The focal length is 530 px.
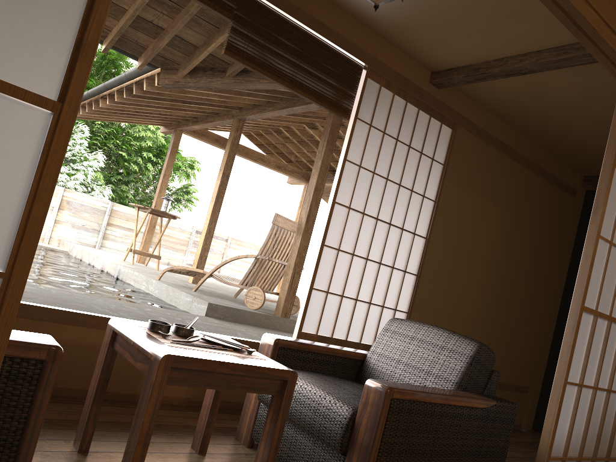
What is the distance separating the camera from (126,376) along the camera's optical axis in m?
2.72

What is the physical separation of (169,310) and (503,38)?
282cm

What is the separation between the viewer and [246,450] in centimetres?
247

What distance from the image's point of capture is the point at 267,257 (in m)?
4.51

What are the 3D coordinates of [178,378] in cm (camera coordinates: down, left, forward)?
(43, 41, 169)

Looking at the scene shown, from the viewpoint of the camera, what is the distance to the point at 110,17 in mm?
3890

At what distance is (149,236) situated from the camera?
7395mm

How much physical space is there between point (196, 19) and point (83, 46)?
3214mm

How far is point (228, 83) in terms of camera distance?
4317mm

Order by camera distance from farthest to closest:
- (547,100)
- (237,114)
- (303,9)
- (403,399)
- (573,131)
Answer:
(237,114) > (573,131) > (547,100) > (303,9) > (403,399)

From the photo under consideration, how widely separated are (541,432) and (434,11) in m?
4.03

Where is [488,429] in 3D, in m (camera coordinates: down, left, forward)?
(0.83, -0.80, 2.35)

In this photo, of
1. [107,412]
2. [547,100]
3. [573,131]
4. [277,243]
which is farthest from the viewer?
[277,243]

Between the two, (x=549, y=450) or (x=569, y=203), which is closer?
(x=549, y=450)

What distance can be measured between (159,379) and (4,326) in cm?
79

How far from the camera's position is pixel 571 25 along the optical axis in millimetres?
1889

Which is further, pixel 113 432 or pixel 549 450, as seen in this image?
pixel 113 432

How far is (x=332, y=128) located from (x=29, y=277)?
2663 millimetres

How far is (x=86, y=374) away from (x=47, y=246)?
18.0 ft

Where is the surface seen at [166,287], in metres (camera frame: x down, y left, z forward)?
(0.40, 1.25, 4.72)

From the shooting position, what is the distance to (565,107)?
3827mm

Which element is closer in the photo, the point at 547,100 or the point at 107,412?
the point at 107,412

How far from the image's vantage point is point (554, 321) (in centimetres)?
521
